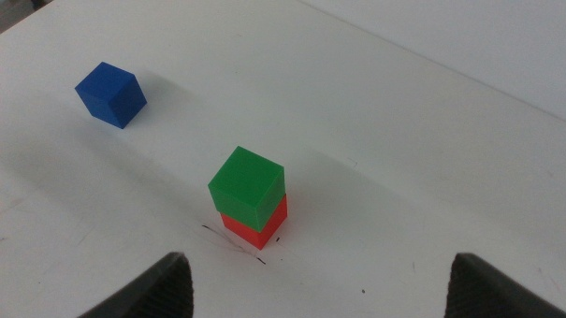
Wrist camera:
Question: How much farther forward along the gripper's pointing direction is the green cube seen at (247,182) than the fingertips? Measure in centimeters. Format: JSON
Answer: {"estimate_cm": 25.3}

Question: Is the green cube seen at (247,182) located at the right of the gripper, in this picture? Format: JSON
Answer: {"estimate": false}

